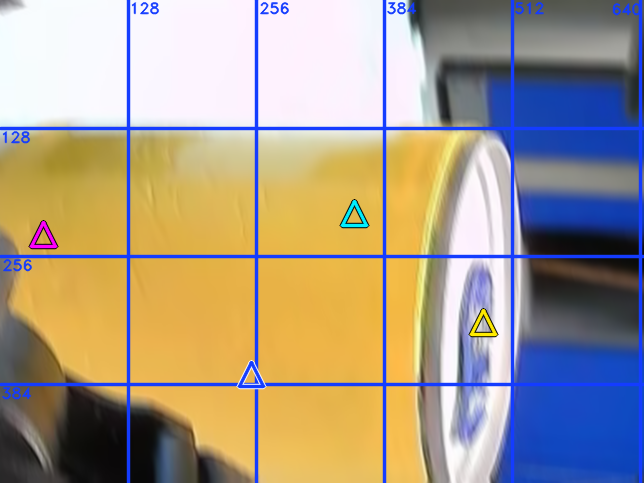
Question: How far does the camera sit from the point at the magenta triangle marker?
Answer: 138 millimetres

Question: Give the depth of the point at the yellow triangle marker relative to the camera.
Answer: 146 millimetres

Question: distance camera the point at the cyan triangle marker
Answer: 128 millimetres

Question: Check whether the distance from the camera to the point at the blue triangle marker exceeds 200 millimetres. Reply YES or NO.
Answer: NO

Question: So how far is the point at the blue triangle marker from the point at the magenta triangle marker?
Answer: 32 millimetres

